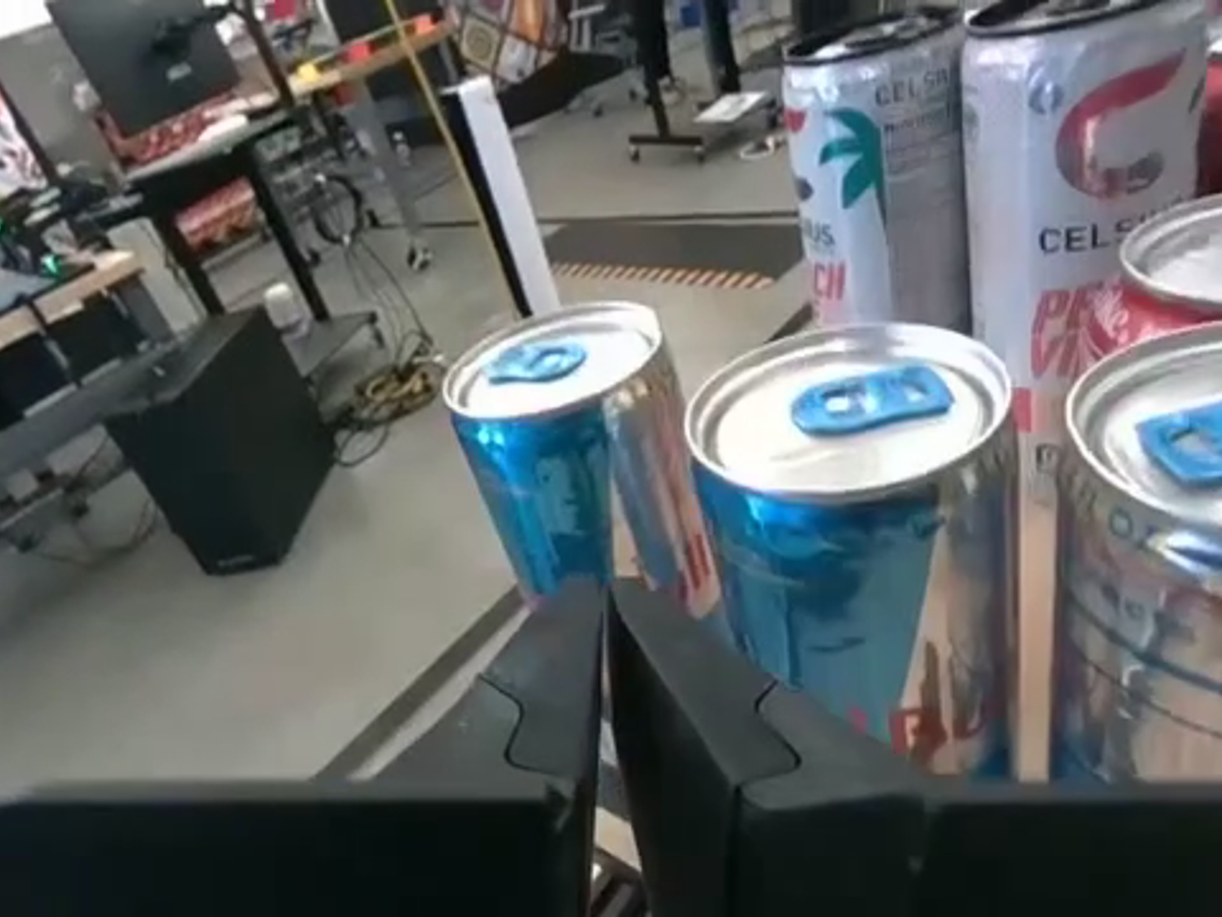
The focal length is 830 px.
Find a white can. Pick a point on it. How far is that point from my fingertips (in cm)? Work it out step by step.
Where the fingertips would meet: pixel (603, 610), depth ≈ 11.0 cm
White can: pixel (871, 85), depth ≈ 24.8 cm
Ahead = object depth - fingertip depth = 24.8 - 11.0 = 13.8 cm
Right of the fingertips ≈ 9.4 cm
Down from the fingertips ≈ -13.4 cm
Total distance = √(ahead² + right² + down²) = √(13.8² + 9.4² + (-13.4)²) = 21.4 cm
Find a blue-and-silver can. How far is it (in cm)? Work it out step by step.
Location: (851, 434)
Edges: (714, 550), (1014, 550)
Apparent span = 1014 - 714 = 300 px
Real span ≈ 4.8 cm
Depth = focal length × real span / apparent span = 830 × 4.8 / 300 = 13.3 cm
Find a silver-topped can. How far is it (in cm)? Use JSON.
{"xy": [1195, 543], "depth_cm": 9.9}
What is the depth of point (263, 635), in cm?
209.5
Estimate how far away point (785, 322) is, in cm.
246.7
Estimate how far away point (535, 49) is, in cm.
538.8
